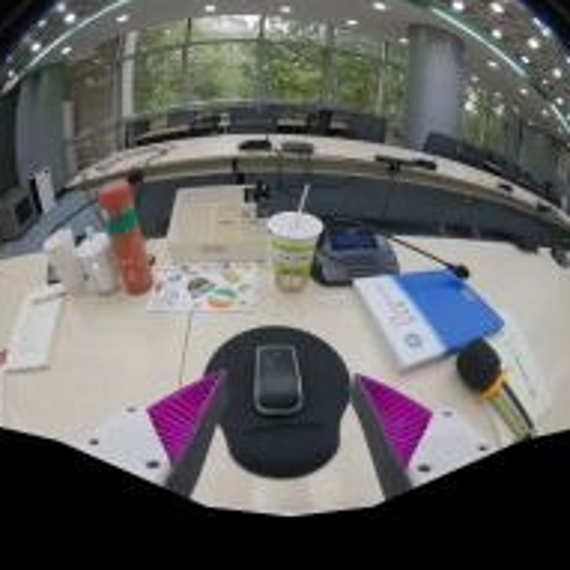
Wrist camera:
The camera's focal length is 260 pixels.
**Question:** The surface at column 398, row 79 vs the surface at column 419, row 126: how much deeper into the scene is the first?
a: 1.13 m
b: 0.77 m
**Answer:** b

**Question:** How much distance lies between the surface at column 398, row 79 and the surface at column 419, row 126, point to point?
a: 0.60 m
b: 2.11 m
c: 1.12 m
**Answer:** b

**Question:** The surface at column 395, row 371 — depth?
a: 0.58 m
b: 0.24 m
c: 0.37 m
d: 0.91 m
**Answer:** c

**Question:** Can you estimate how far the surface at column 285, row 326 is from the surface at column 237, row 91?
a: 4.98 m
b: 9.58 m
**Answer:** a

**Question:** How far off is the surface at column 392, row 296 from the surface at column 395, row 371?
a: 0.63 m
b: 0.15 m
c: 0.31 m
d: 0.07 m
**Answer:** b

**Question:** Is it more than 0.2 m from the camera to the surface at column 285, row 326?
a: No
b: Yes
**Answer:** b

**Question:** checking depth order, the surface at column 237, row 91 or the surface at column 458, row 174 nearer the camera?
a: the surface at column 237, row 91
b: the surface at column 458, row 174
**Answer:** b

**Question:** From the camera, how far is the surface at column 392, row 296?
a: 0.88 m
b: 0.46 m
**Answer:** b

